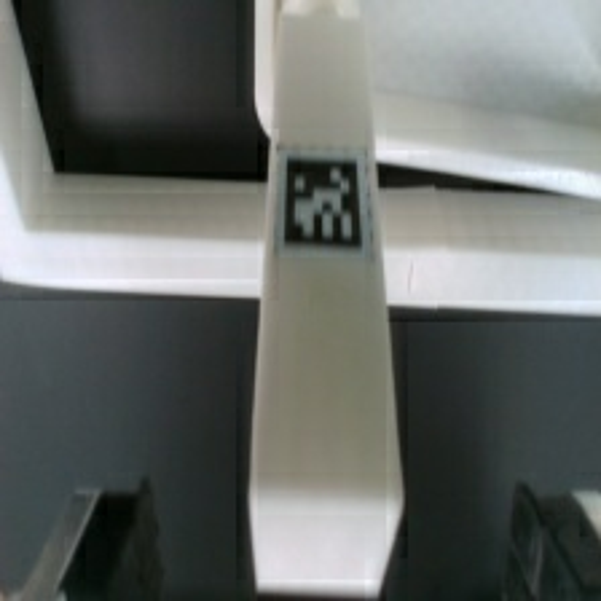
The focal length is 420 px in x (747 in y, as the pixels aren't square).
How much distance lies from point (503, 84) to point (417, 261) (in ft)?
0.204

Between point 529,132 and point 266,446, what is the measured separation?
18.3 centimetres

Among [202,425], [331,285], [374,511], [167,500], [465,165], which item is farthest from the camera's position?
[167,500]

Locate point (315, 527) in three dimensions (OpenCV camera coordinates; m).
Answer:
(0.002, 0.027, 0.088)

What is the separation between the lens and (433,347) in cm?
27.1

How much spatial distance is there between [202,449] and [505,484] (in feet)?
0.748

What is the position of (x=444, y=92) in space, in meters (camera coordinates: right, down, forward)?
(0.068, -0.056, 0.207)

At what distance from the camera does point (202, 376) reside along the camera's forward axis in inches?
11.26

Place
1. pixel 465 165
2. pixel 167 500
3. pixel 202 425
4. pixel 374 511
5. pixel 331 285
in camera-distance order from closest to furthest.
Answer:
1. pixel 374 511
2. pixel 331 285
3. pixel 465 165
4. pixel 202 425
5. pixel 167 500

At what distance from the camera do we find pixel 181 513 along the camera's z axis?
346 mm

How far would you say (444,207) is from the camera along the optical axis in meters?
0.221

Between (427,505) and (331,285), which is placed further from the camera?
(427,505)

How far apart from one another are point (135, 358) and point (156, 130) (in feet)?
0.331

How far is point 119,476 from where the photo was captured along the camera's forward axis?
328 mm

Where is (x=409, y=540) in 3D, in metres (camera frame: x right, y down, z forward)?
(0.087, 0.114, 0.352)

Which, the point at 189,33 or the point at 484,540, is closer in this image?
the point at 189,33

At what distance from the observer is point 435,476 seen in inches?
12.60

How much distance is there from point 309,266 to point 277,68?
0.172 feet

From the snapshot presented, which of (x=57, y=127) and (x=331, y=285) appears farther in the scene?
(x=57, y=127)

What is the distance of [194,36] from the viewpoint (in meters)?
0.200

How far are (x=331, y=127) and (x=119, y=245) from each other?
0.126 meters

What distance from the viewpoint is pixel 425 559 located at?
1.189 feet

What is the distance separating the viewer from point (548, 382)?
0.919 ft
